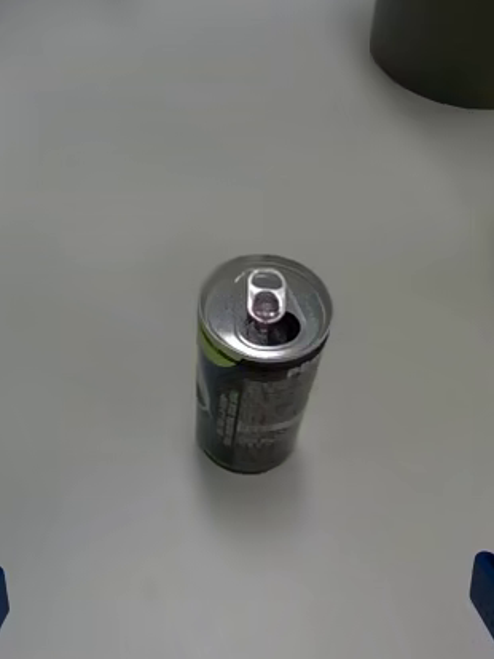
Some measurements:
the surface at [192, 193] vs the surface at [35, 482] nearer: the surface at [35, 482]
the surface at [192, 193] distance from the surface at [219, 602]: 261 mm
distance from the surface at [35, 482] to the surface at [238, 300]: 131 mm
